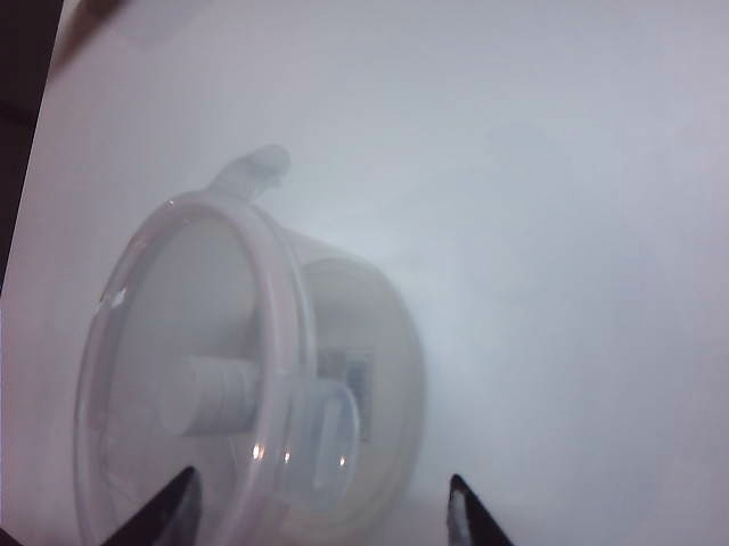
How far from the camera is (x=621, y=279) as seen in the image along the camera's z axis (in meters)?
0.18

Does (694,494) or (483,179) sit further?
(483,179)

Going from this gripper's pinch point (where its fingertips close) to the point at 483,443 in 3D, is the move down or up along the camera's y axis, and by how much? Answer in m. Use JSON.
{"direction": "down", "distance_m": 0.029}

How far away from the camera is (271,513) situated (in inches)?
6.36

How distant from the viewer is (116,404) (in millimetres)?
257

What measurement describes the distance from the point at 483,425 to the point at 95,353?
191mm

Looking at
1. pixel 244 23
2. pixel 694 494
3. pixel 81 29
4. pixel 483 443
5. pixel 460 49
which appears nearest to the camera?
pixel 694 494

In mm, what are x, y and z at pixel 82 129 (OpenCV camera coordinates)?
(-349, -172, 629)

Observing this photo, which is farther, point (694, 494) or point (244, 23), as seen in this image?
point (244, 23)

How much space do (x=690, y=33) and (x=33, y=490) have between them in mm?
641

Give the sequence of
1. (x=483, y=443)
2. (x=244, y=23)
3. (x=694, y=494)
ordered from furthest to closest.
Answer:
(x=244, y=23) > (x=483, y=443) > (x=694, y=494)

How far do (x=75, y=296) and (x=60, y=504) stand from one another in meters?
0.20

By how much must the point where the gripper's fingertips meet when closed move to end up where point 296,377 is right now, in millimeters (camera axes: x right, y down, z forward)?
(-14, -5, 63)

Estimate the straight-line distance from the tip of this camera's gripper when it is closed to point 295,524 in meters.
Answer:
0.18

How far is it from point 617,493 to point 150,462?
0.669 ft

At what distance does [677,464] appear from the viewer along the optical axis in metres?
0.15

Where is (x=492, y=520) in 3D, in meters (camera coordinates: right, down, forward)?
(0.020, 0.041, 0.086)

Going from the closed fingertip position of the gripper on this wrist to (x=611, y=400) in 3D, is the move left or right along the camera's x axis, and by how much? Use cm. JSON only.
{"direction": "right", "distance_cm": 8.8}

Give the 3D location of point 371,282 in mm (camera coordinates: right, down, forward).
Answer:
(0, 6, 255)

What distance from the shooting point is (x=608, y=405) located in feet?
0.56

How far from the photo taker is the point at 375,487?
0.749 ft

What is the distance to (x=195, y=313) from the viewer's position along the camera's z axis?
248 millimetres

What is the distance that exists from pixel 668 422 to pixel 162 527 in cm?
14.7

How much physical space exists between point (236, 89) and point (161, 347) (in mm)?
212

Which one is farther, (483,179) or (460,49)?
(460,49)

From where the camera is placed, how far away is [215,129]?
1.305 feet

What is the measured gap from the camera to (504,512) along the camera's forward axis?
0.19 m
